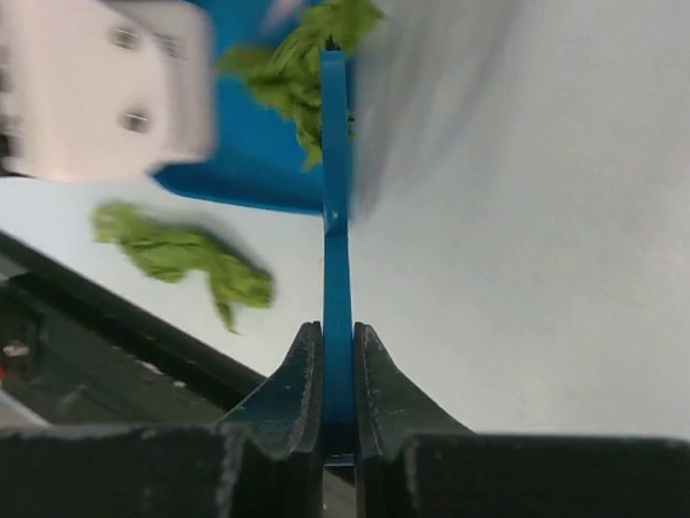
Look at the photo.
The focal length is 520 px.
shallower of the point at x=635, y=341 and the point at x=176, y=317: The point at x=635, y=341.
the point at x=565, y=421 vs the point at x=182, y=414 nearer: The point at x=565, y=421.
the point at x=458, y=234 depth (from camera): 10 inches.
the point at x=251, y=212 camera depth: 12 inches.
Euclidean distance the point at x=635, y=341 to the point at x=212, y=287: 9 inches.
